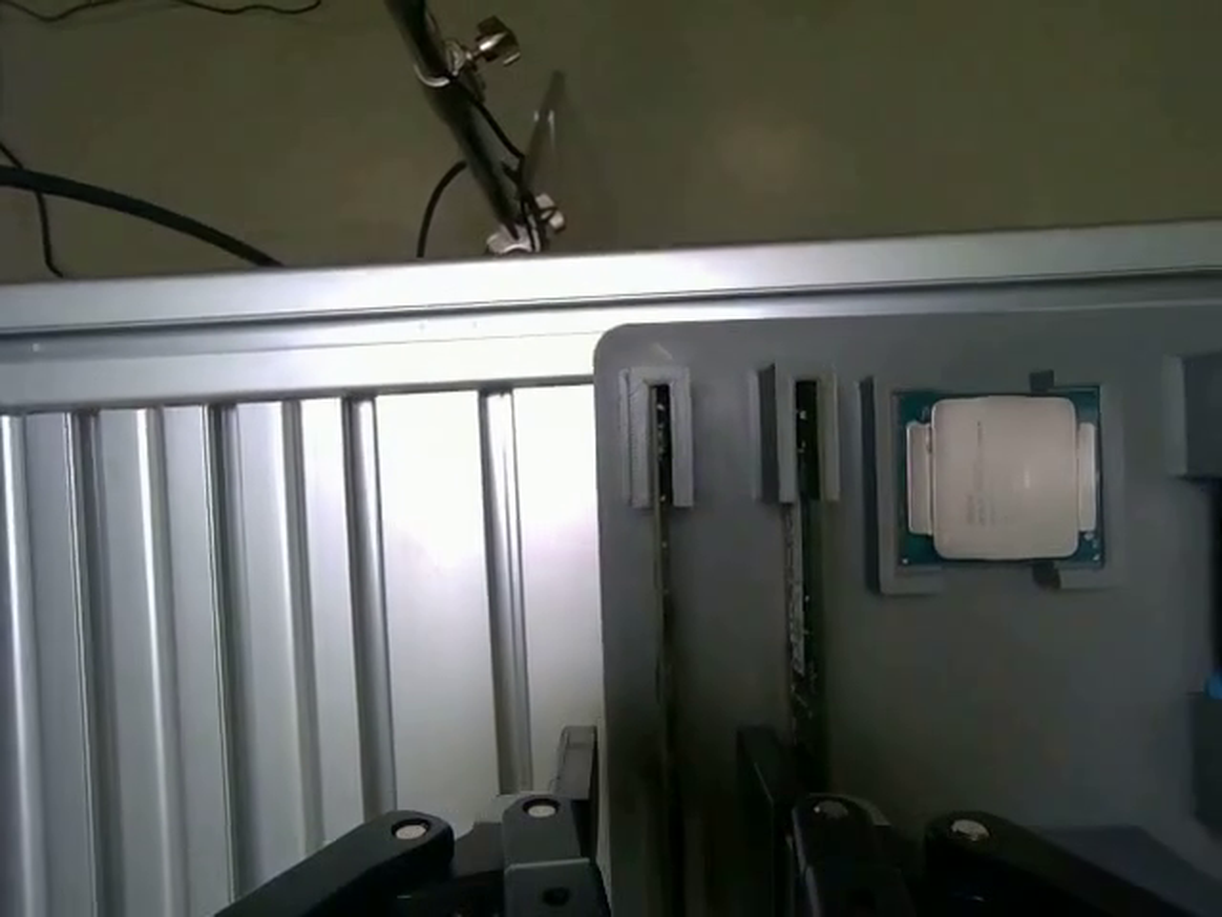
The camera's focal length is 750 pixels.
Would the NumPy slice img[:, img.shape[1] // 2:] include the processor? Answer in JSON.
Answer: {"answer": "yes"}
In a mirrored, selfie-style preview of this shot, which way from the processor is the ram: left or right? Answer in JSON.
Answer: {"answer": "right"}
